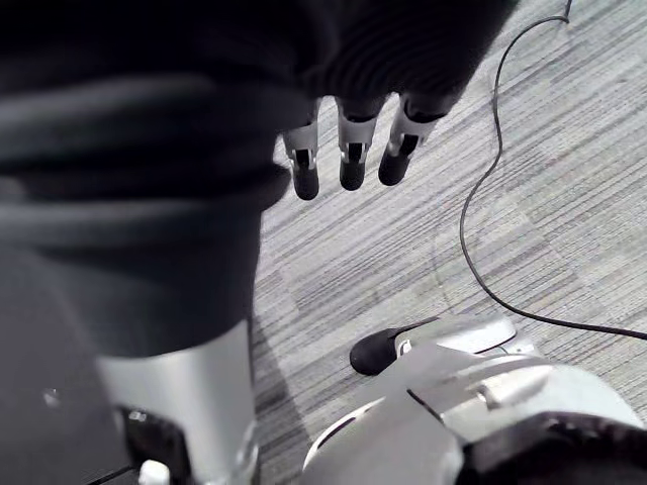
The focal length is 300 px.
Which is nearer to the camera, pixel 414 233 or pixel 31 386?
pixel 31 386

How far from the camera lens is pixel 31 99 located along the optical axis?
35 millimetres

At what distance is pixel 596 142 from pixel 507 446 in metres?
0.670

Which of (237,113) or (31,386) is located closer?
(237,113)

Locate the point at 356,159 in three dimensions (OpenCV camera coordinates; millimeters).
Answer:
(24, -55, 178)

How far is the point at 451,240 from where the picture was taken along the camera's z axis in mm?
593

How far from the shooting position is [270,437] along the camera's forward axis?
0.643 meters

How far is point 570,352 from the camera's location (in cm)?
49.3

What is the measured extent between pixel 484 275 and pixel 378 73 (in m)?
0.577

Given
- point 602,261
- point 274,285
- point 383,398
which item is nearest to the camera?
point 383,398

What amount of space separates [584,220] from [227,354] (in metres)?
0.667

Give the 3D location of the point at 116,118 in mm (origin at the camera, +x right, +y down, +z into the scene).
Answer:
(-26, -17, 39)

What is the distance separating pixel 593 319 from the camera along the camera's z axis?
491 millimetres

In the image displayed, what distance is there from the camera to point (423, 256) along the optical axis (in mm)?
605

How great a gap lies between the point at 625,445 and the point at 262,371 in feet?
2.153

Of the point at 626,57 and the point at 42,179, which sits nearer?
the point at 42,179

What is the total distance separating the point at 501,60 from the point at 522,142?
196 millimetres

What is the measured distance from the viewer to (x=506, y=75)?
62.0cm

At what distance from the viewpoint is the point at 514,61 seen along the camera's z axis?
0.621 meters

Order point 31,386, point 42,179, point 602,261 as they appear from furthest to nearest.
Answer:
point 602,261 > point 31,386 > point 42,179

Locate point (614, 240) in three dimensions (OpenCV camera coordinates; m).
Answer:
(0.496, -0.020, 0.501)

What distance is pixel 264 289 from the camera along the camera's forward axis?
72.3cm

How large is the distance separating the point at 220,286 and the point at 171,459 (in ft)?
0.118
